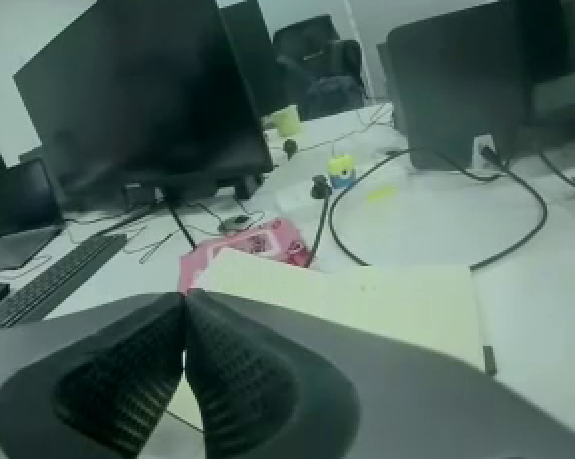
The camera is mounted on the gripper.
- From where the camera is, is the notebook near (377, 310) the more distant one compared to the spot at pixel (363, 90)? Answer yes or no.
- No.
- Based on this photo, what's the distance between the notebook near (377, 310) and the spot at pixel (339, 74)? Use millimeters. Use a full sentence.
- Going straight from the notebook near (377, 310) to the spot at pixel (339, 74) covers 1384 mm.
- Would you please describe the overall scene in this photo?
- The photo shows a cluttered white office desk seen at a tilt, with dark screens, loose cables and a pink packet on it. A pale yellow sheet-like item lies in front, close to the gripper's dark fingers. An office chair can be seen in the background.
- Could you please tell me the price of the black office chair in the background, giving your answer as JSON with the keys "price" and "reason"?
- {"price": null, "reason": "The price of the chair can't be told from the photo."}
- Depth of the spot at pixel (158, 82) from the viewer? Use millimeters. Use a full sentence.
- The distance between the camera and the spot at pixel (158, 82) comes out to 415 mm.
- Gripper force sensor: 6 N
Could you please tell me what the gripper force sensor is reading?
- The gripper force sensor is reading 6 N.
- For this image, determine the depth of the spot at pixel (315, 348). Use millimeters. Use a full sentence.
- The range from the camera to the spot at pixel (315, 348) is 79 mm.
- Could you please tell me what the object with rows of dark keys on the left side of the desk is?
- A computer keyboard
